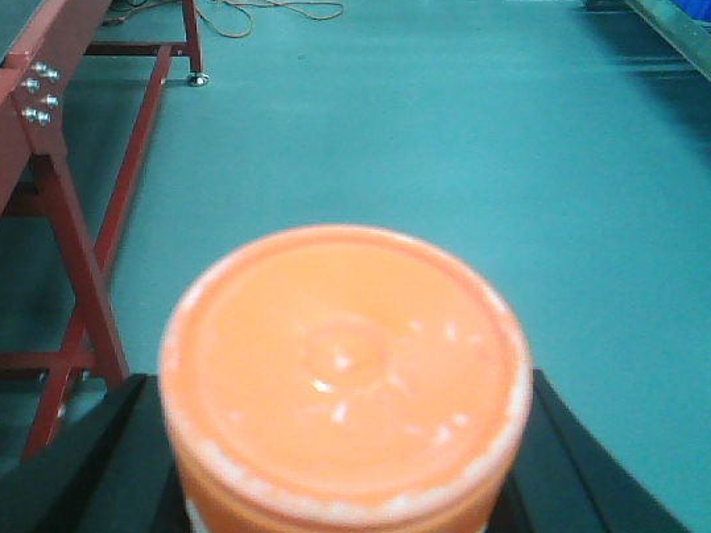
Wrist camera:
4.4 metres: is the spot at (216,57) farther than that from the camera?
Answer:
no
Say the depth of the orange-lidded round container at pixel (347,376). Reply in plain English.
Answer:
Its depth is about 0.09 metres.
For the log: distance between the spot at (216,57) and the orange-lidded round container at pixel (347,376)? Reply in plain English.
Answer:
It comes to 2.46 metres.
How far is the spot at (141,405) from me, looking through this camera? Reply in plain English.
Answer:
Its depth is about 0.11 metres.
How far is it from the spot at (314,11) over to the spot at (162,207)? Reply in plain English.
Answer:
My estimate is 1.32 metres.
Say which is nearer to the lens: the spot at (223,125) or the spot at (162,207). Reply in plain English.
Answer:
The spot at (162,207).
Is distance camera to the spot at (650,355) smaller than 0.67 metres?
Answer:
no
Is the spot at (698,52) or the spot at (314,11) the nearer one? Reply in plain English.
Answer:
The nearer one is the spot at (698,52).
